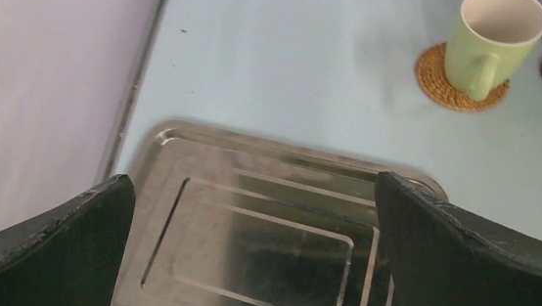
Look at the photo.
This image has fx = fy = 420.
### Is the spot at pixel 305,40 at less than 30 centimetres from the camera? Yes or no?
no

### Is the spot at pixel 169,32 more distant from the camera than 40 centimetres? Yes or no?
yes

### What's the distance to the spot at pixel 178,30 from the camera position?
Close to 59.9 centimetres.

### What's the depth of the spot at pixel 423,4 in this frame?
58.2 centimetres, roughly.

